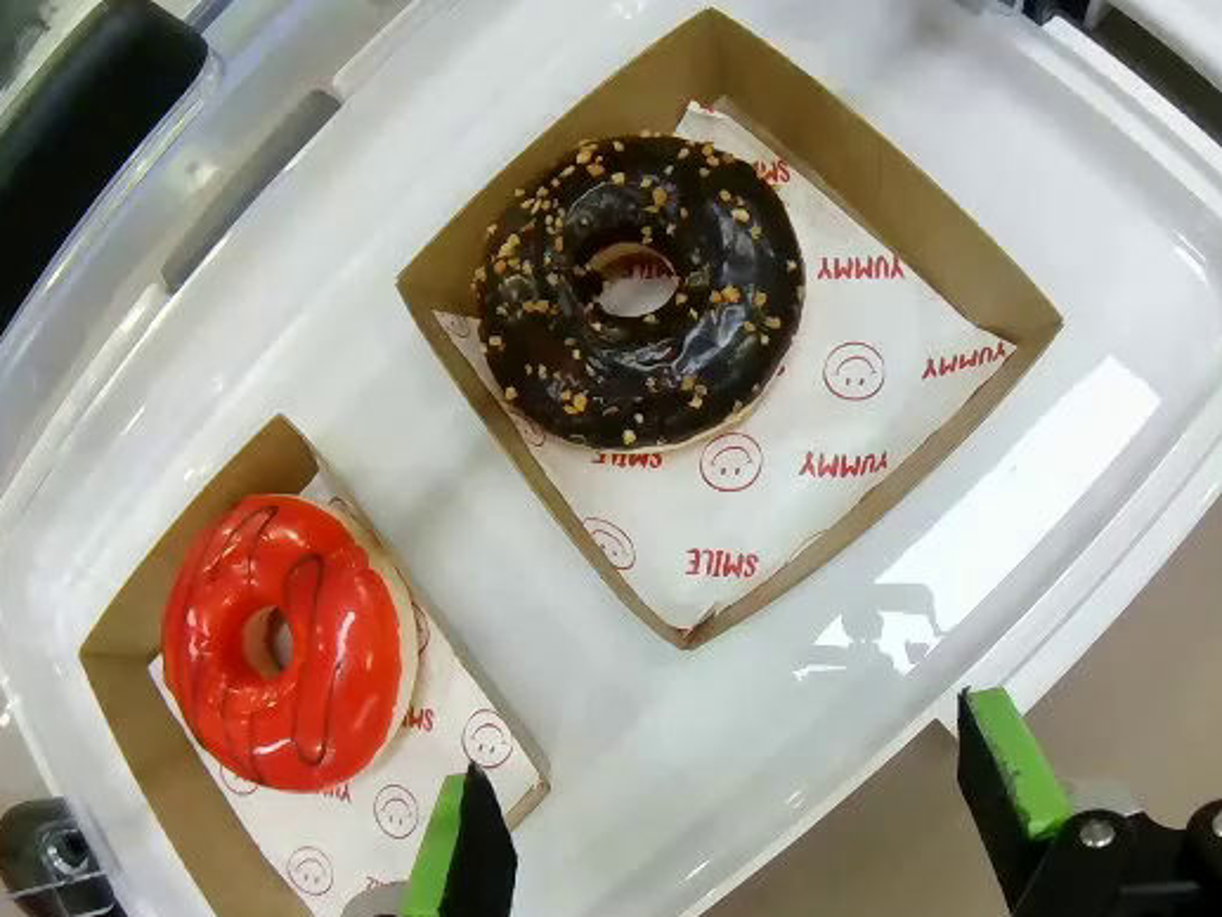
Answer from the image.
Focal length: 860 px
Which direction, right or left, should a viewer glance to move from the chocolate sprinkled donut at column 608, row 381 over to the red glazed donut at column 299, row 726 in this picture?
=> Left.
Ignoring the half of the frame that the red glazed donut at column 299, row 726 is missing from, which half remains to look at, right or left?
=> Left.
